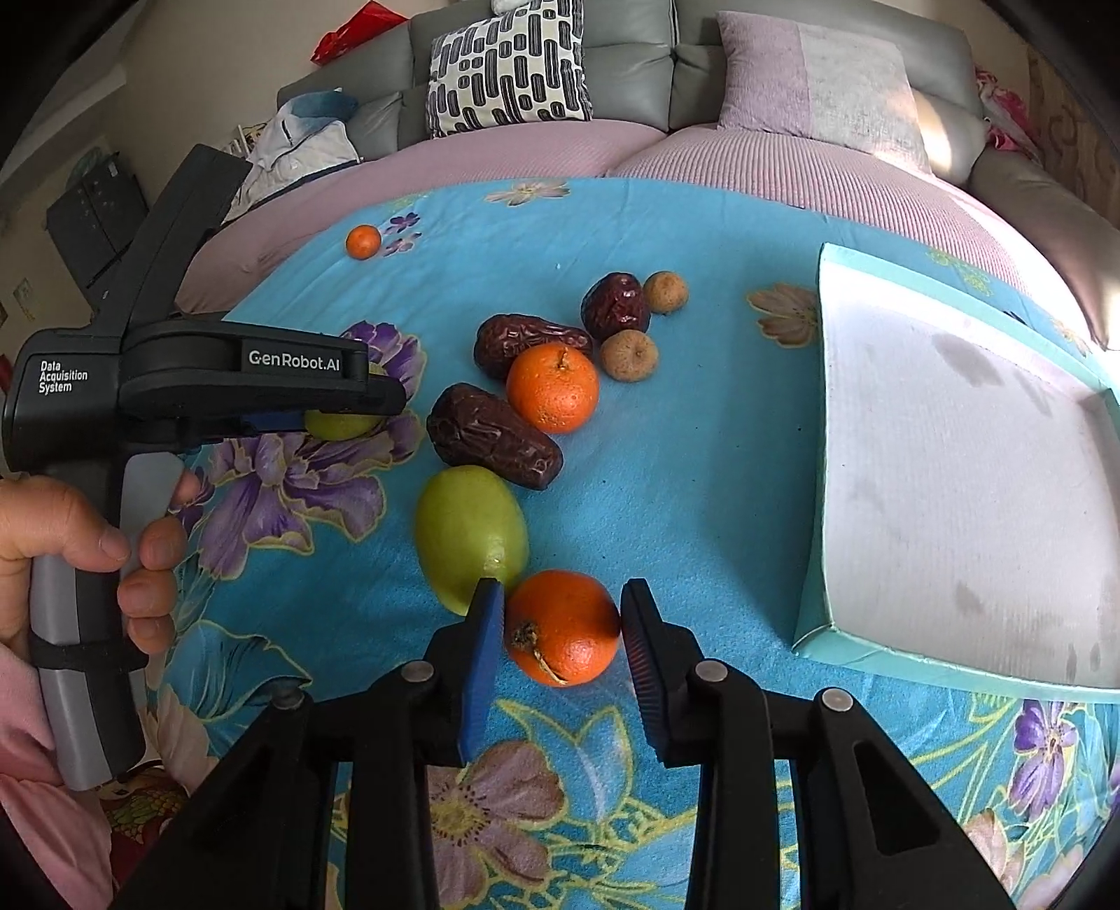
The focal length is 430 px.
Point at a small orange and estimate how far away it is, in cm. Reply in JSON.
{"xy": [561, 617], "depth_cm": 11.2}
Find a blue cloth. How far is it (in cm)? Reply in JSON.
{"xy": [686, 484], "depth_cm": 15.8}
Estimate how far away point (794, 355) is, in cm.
19.0
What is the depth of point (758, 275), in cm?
23.5
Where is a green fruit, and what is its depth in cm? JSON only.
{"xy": [468, 532], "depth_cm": 13.0}
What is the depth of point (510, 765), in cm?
11.1
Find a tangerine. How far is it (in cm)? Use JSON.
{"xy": [363, 241], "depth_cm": 33.4}
